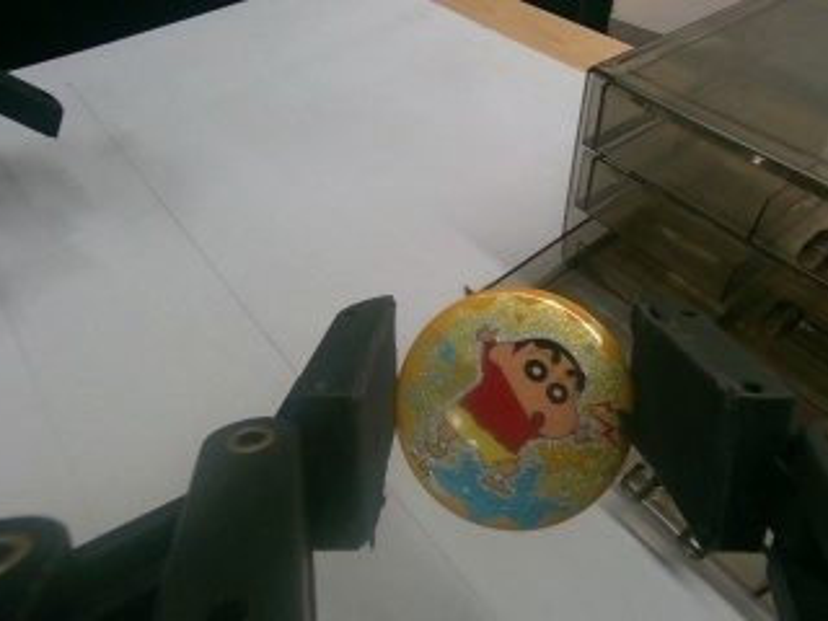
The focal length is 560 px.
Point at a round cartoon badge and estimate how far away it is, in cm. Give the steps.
Location: (513, 384)
Edges: (513, 291), (513, 529)
Size in pixels = 529 − 291 = 238 px
Real size ≈ 3.5 cm
Depth = focal length × real size / size in pixels = 560 × 3.5 / 238 = 8.2 cm
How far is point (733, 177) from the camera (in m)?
0.19
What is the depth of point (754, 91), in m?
0.20
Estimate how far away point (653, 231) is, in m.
0.23
